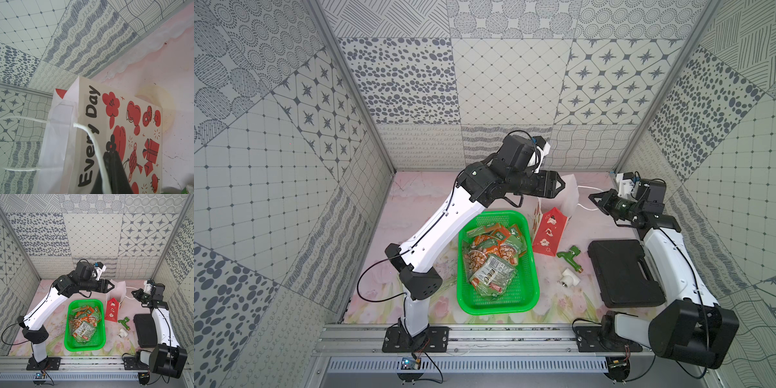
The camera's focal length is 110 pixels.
i need the depth for the surface at (177,168)
Answer:
Its depth is about 0.240 meters.
Check if the surface at (190,77) is closer to camera than the surface at (130,84).
Answer:
yes
What's the camera depth reading for the surface at (110,149)?
Answer:
About 0.161 meters.
depth from camera for the surface at (2,150)
Answer:
0.725 meters, roughly.
